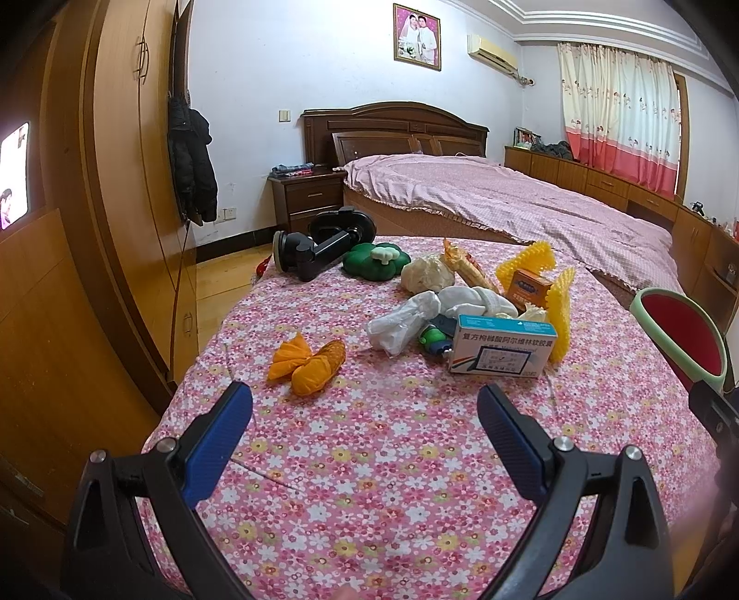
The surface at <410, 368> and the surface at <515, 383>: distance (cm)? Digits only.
9.6

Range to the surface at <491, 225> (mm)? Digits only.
963

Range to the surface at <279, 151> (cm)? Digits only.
173.4

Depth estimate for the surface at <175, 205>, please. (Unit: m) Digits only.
1.045

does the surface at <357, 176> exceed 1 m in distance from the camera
Yes.

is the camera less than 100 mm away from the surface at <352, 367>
No.

